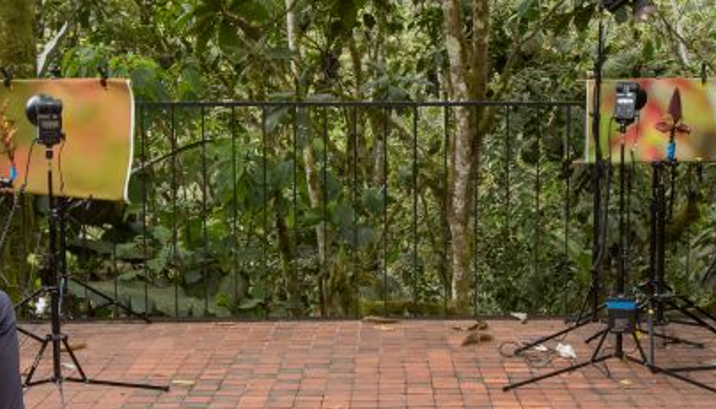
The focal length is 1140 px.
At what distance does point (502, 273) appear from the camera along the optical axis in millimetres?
9606

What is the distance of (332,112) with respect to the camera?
34.3ft

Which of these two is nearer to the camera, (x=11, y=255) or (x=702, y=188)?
(x=11, y=255)

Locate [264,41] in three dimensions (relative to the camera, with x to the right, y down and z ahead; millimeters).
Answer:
(-738, -1296, 8994)

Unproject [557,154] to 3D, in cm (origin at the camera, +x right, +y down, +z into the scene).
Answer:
(152, -38, 862)

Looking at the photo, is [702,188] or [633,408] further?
[702,188]

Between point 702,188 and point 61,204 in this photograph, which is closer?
point 61,204

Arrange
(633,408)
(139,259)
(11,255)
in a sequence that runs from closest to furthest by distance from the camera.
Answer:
(633,408), (11,255), (139,259)

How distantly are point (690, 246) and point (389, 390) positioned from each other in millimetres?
3917

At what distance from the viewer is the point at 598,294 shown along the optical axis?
5.90m

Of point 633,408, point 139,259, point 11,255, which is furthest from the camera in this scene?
point 139,259

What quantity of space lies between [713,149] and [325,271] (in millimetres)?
3700

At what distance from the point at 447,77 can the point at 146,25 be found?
9.44 ft

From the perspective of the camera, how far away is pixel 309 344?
6.09 meters

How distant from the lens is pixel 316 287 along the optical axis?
32.5ft

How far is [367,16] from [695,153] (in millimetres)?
3403

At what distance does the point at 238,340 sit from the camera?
6.18 m

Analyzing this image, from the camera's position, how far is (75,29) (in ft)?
30.9

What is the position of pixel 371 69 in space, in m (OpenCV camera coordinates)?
(0.12, -1.25, 10.51)

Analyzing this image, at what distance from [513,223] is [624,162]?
4.06m

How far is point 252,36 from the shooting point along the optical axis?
848 cm

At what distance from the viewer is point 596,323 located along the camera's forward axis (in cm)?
646

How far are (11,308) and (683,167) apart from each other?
6298 millimetres
